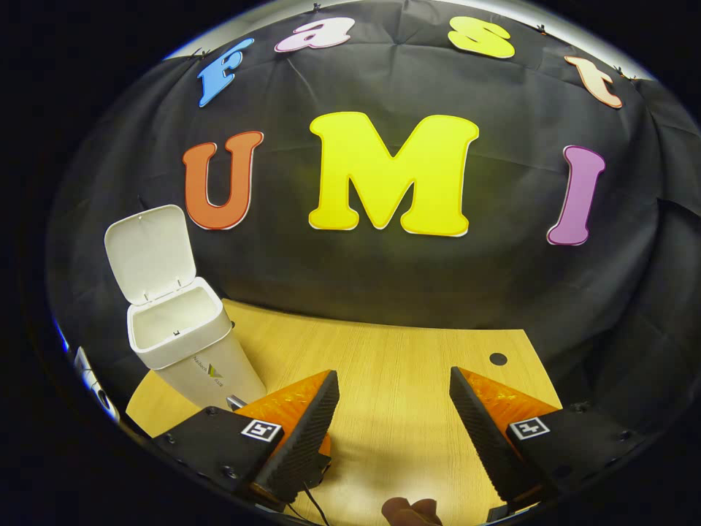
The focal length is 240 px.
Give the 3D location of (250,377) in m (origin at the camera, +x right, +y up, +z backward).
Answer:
(-0.223, -0.259, -0.401)

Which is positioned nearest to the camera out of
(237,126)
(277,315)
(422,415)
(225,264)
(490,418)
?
(490,418)

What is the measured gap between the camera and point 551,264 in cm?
45.0

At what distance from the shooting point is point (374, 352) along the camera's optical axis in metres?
0.60

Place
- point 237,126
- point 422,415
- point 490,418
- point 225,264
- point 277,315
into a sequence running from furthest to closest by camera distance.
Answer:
point 277,315, point 225,264, point 237,126, point 422,415, point 490,418

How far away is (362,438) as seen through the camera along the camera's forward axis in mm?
349

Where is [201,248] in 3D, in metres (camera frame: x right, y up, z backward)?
(-0.510, 0.059, -0.675)

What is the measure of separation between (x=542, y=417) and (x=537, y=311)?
0.70 m

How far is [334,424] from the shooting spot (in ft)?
1.27

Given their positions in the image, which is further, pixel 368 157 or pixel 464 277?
pixel 464 277

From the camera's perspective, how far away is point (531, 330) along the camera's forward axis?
57.3 cm

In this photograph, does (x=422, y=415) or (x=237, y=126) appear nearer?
(x=422, y=415)

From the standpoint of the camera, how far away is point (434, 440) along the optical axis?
32.1 centimetres

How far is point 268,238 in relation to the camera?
597 mm

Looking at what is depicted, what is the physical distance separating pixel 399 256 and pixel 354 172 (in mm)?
243

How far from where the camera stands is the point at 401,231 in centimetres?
50.8

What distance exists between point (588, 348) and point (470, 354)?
55.4 cm

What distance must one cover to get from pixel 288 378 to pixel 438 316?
467 mm

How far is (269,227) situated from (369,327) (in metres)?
0.44

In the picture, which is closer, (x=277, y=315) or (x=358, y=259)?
(x=358, y=259)

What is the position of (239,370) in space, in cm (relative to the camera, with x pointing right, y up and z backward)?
(-23.1, -22.8, -37.8)

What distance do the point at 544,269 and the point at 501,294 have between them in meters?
0.15

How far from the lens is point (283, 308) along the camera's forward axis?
0.75 m
